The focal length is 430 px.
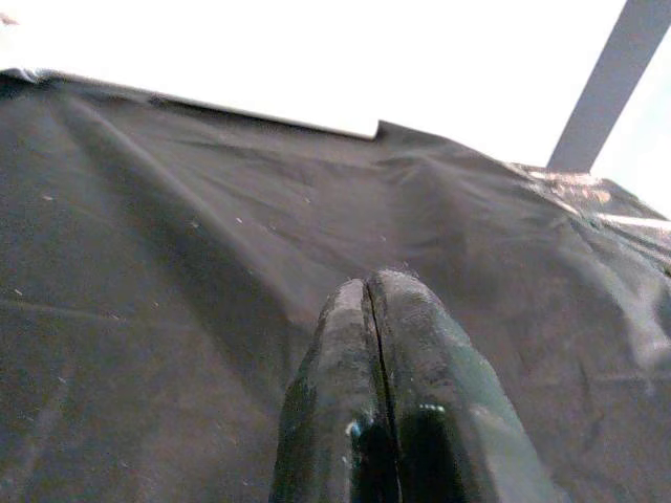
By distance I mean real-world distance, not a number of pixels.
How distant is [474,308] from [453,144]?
25.9 centimetres

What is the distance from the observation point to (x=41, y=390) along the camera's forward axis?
13.9cm

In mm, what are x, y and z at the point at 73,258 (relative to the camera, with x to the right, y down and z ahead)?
(-121, 6, 195)

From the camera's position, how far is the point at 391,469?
5.9 centimetres

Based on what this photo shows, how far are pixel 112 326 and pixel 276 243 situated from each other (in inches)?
4.12

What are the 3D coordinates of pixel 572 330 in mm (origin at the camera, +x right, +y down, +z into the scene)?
(127, 46, 228)

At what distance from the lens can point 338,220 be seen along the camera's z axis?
309 mm

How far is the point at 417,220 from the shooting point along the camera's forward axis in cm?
32.4

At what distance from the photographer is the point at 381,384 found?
64mm

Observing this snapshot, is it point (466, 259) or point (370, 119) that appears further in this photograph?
point (370, 119)

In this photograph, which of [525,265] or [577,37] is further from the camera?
[577,37]

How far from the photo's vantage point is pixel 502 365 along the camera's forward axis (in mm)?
204

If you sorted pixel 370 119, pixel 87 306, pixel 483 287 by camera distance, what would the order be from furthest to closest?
1. pixel 370 119
2. pixel 483 287
3. pixel 87 306

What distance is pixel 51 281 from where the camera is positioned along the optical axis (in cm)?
18.0

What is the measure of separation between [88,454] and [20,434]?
0.021 m

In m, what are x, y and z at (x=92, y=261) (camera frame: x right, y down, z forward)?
(-0.114, 0.008, 0.198)

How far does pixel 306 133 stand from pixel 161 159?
0.699 ft

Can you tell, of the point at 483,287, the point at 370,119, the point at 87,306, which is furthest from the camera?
the point at 370,119

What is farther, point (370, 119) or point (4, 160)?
point (370, 119)

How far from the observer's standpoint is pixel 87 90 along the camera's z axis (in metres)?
0.419

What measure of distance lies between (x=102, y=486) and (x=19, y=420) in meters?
0.035

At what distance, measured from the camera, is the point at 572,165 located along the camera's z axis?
2.178 ft

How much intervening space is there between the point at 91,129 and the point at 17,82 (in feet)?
0.429
